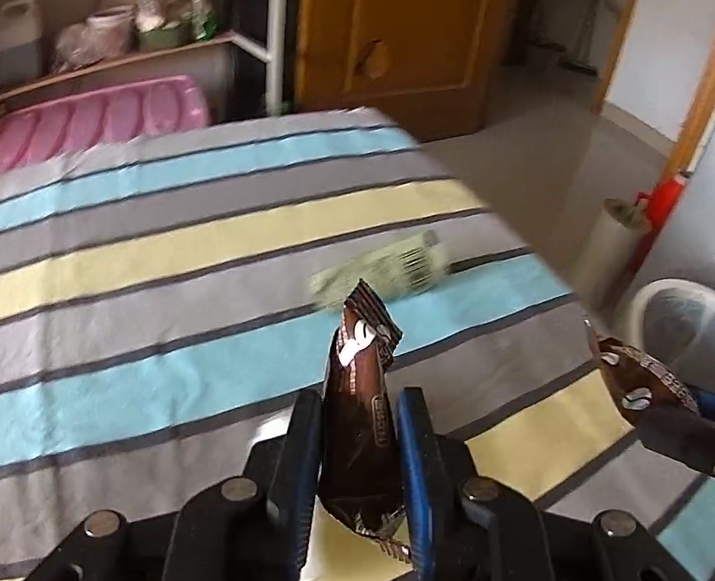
Comparing the spot at pixel (227, 439) and the shiny brown wrapper seen at (359, 405), the smaller distance from the camera belongs to the shiny brown wrapper seen at (359, 405).
The vector from the shiny brown wrapper seen at (359, 405) to the striped cloth table seen at (66, 309) has a length of 8 inches.
Relative to the camera, the striped cloth table seen at (66, 309) sits at a depth of 9 inches.
Comparing the spot at pixel (215, 178) and the spot at pixel (199, 506), the smaller distance from the camera belongs to the spot at pixel (199, 506).
The camera sees the spot at pixel (561, 192) at a depth of 58 inches.
Along the camera's viewing axis, the spot at pixel (664, 256) is 27 inches out.
The range from the camera to the spot at pixel (407, 434) is 4 inches.
